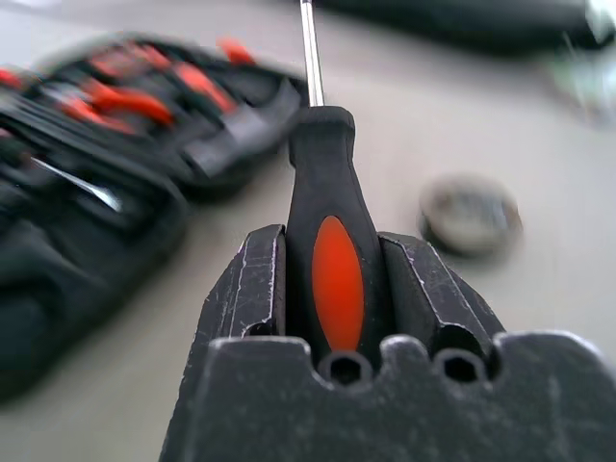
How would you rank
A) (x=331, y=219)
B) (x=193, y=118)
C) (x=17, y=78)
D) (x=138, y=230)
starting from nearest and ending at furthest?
(x=331, y=219) → (x=138, y=230) → (x=193, y=118) → (x=17, y=78)

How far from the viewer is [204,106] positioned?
276 millimetres

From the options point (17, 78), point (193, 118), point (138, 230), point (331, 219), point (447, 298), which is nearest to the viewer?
point (447, 298)

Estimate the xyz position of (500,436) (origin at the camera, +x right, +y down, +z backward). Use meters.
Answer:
(0.020, 0.021, -0.039)

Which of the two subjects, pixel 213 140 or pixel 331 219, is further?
pixel 213 140

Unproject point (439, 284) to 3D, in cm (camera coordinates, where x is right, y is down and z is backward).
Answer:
(2.3, 1.0, -6.6)

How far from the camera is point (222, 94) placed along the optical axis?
285 mm

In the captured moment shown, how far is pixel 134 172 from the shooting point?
22.6cm

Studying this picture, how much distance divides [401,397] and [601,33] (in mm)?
390

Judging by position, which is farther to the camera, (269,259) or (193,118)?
(193,118)

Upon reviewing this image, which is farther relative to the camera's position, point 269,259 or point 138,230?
point 138,230

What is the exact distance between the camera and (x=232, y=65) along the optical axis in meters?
0.32

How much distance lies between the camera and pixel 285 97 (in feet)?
0.91

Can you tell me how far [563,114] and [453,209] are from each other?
14.1 cm

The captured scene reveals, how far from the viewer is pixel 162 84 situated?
30.1 cm

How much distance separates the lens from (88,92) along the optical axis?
30.5 cm

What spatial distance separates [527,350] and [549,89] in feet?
1.07

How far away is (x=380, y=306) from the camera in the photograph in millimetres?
76

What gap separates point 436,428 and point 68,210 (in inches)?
9.80

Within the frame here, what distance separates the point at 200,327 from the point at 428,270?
4.1 centimetres

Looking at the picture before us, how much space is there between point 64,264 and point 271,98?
17.7 centimetres

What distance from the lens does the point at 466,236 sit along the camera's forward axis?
0.666ft

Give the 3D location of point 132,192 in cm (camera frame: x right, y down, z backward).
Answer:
(-10.3, -2.1, -22.9)
